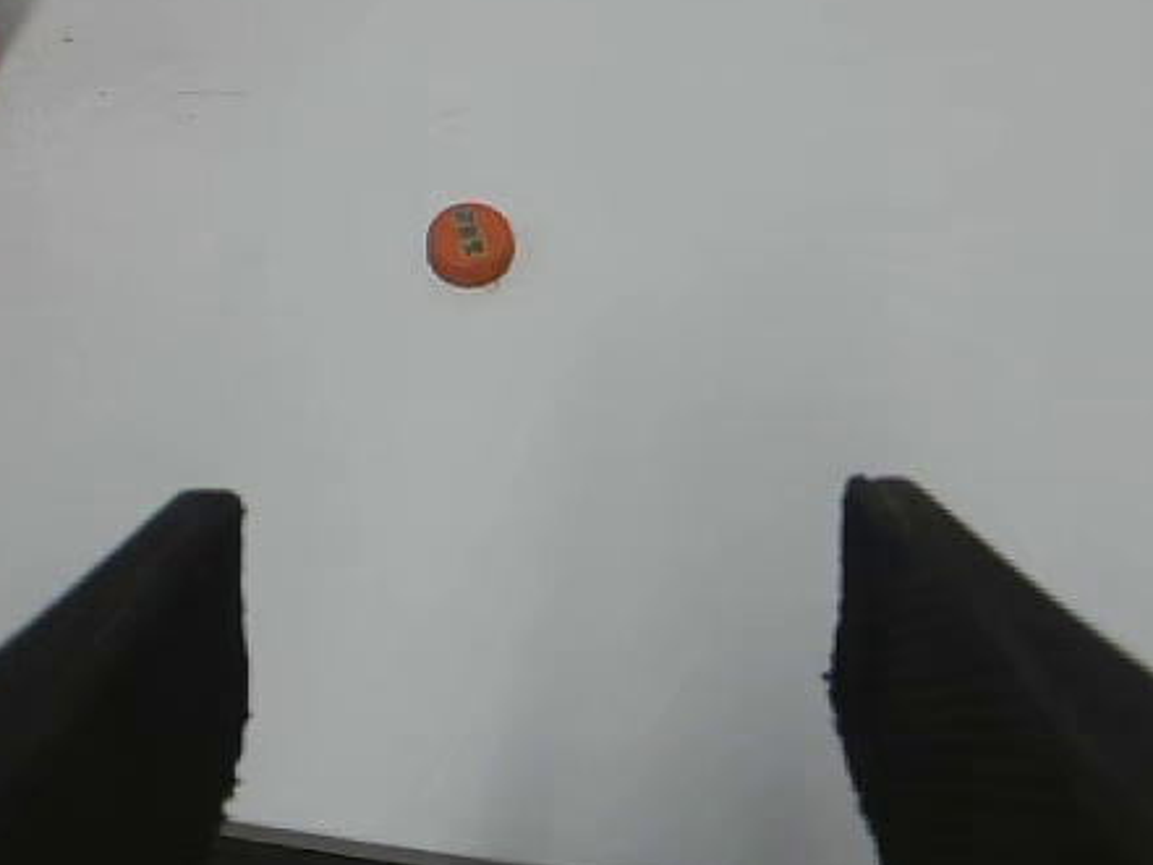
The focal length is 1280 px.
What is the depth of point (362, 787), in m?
0.325
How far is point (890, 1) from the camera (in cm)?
50.8
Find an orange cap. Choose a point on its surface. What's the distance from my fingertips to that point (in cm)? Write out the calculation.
Where the fingertips would meet: at (547, 579), depth ≈ 12.1 cm
Orange cap: at (469, 239), depth ≈ 42.0 cm
Forward = object depth − fingertip depth = 42.0 − 12.1 = 29.9 cm
Right of the fingertips ≈ -2.9 cm
Down from the fingertips ≈ -4.9 cm
Total distance = √(forward² + right² + down²) = √(29.9² + (-2.9)² + (-4.9)²) = 30.4 cm
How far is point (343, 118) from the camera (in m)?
0.461
